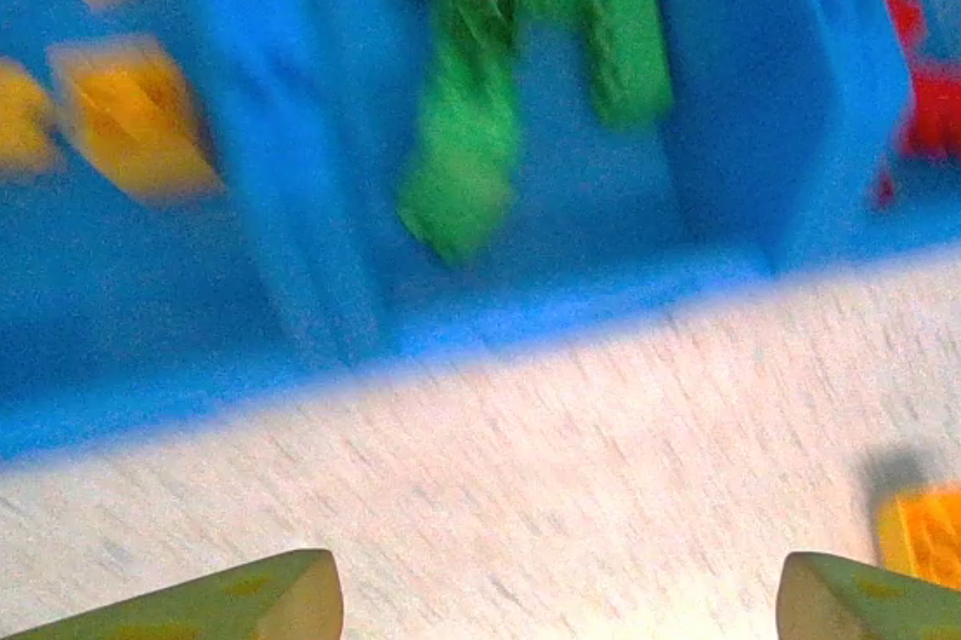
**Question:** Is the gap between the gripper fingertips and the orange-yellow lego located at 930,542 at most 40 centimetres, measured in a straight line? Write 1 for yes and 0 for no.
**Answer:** 1

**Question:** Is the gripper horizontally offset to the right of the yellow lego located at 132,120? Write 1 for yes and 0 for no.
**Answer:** 1

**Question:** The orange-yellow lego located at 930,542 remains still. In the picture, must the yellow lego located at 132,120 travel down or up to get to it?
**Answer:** down

